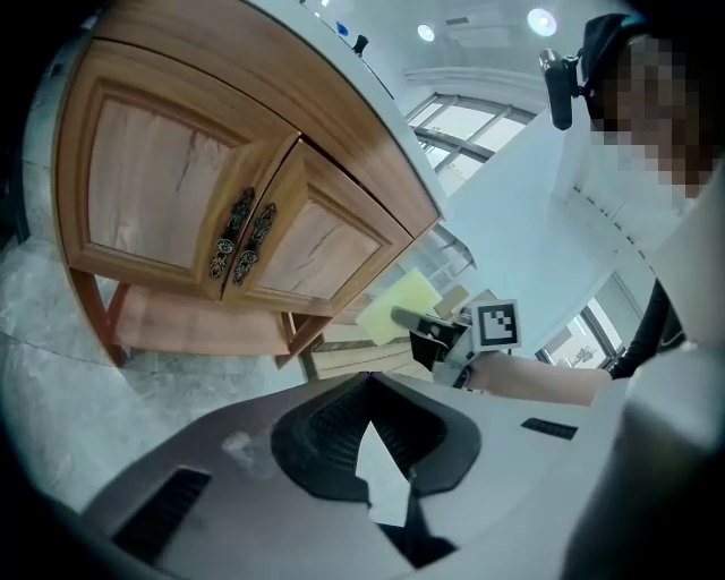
Of pixel column 344, row 326 and pixel column 225, row 372, which sits deeper in the scene?

pixel column 344, row 326

Pixel column 484, row 385 is how far from pixel column 325, row 366 (metres)? Number only.

0.618

In terms of distance from the camera, by what margin does pixel column 373, row 343 exceed pixel column 484, row 385 (metres)? Number only.

0.778

From the camera, how far is pixel column 299, row 239 (metres)? Number only.

0.242

How far back from the lens is pixel column 446, row 162 (metres)? Number only.

2.845

Where along the depth axis is pixel column 325, row 366, counting from the camera (metres)? Number only.

0.681

Please estimate how far pixel column 344, row 326 lies from pixel column 225, row 372. (in metres) Number only.

0.520

